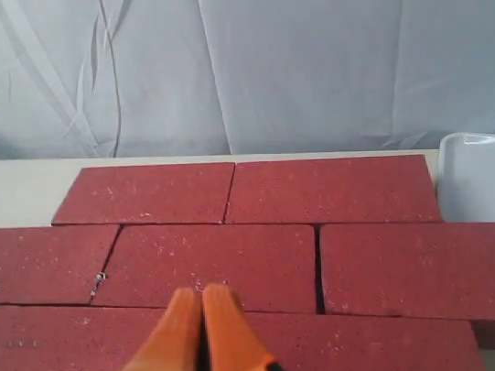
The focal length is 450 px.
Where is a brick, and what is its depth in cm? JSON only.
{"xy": [363, 190], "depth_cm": 53.7}
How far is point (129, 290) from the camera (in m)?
0.49
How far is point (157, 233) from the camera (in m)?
0.55
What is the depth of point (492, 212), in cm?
54.1
